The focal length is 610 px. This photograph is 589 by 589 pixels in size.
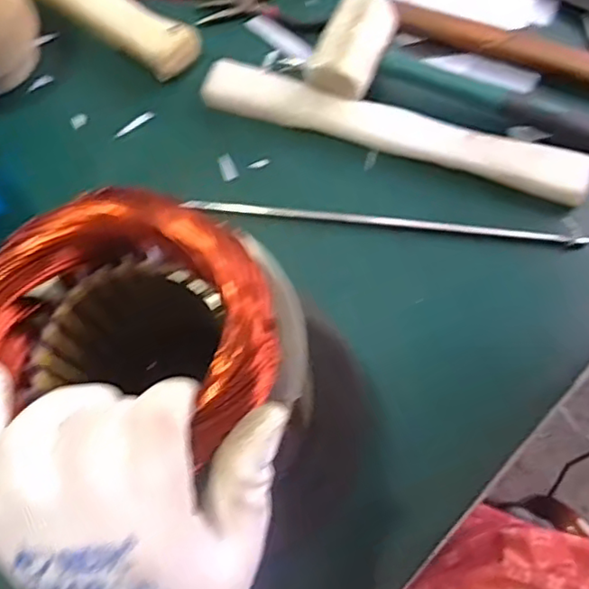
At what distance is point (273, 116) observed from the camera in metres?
0.482

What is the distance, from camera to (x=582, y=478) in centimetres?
110.3

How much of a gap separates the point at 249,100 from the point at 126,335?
22.4 cm

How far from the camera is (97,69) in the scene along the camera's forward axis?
527mm

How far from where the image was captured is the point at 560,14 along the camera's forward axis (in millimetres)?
504

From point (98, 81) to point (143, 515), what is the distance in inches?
16.62

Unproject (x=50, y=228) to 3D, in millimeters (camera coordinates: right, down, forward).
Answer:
(-105, -28, 267)

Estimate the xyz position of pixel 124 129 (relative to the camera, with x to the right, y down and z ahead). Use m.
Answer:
(-0.138, -0.134, 0.502)

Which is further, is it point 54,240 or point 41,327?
point 41,327

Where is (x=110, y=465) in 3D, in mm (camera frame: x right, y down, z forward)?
(-62, 58, 207)

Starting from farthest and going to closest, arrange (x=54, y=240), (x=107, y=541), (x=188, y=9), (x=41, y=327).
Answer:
(x=188, y=9) → (x=41, y=327) → (x=54, y=240) → (x=107, y=541)

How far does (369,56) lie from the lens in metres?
0.462

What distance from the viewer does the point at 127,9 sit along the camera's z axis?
50.2 centimetres

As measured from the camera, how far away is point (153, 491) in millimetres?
207

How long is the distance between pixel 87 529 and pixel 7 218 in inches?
13.35

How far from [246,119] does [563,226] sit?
0.255m

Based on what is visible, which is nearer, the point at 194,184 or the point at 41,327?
the point at 41,327

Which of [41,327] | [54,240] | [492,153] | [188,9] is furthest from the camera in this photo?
[188,9]

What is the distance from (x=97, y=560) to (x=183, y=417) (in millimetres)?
54

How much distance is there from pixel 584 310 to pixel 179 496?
1.084 feet

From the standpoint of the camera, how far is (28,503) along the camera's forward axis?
21.0cm

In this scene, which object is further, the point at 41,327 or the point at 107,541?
the point at 41,327

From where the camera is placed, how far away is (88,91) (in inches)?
20.48
